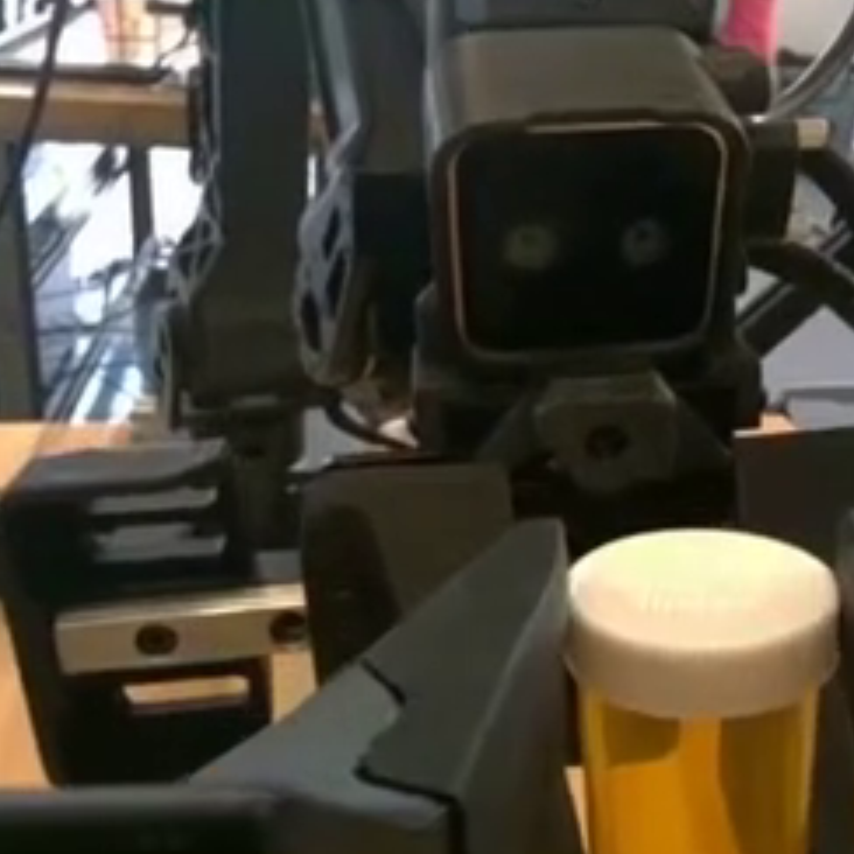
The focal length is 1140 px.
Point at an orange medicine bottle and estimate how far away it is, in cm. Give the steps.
Position in the image: (701, 635)
Opposite edges: (586, 759), (810, 759)
Apparent size = 810 - 586 = 224 px
True size: about 2.0 cm
Distance from the camera = focal length * true size / apparent size = 1140 * 2.0 / 224 = 10.2 cm
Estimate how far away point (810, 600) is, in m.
0.10
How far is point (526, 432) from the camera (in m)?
0.18
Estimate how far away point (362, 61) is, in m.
0.31
